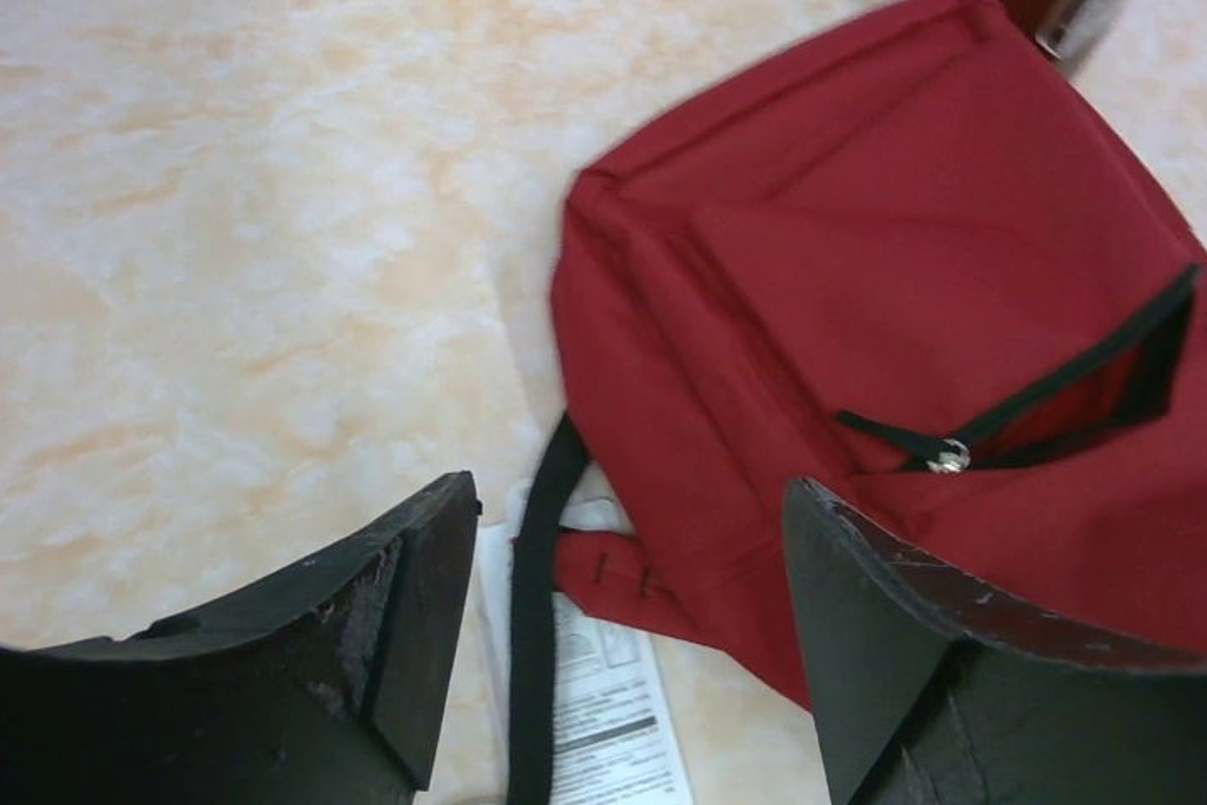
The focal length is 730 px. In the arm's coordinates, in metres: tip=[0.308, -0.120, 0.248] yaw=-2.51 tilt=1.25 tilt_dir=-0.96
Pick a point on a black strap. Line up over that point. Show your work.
Black strap: at (535, 606)
Spot straight below the gripper: (587, 607)
Offset right in the image ≈ -0.025 m
Offset up in the image ≈ -0.002 m
Image right, in the arm's axes = (cos(yaw), sin(yaw)) = (cos(-2.51), sin(-2.51)) = (-0.807, -0.590)
Image up, in the arm's axes = (-sin(yaw), cos(yaw)) = (0.590, -0.807)
Move = offset right * image right + offset up * image up = -0.025 * (-0.807, -0.590) + (-0.002) * (0.590, -0.807) = (0.019, 0.016) m
Goal = tip + move = (0.308, -0.120) + (0.019, 0.016) = (0.327, -0.104) m
Length of the move = sqrt(0.019^2 + 0.016^2) = 0.025 m
Lined up before the move (within 0.02 m)? 0.025 >= 0.02, so no
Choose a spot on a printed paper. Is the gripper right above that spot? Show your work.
Printed paper: at (606, 706)
Spot straight below the gripper: (587, 607)
Offset right in the image ≈ 0.009 m
Offset up in the image ≈ -0.045 m
Image right, in the arm's axes = (cos(yaw), sin(yaw)) = (cos(-2.51), sin(-2.51)) = (-0.807, -0.590)
Image up, in the arm's axes = (-sin(yaw), cos(yaw)) = (0.590, -0.807)
Move = offset right * image right + offset up * image up = 0.009 * (-0.807, -0.590) + (-0.045) * (0.590, -0.807) = (-0.034, 0.031) m
Goal = tip + move = (0.308, -0.120) + (-0.034, 0.031) = (0.274, -0.089) m
Length of the move = sqrt((-0.034)^2 + 0.031^2) = 0.046 m
Lined up (within 0.02 m)? 0.046 >= 0.02, so no
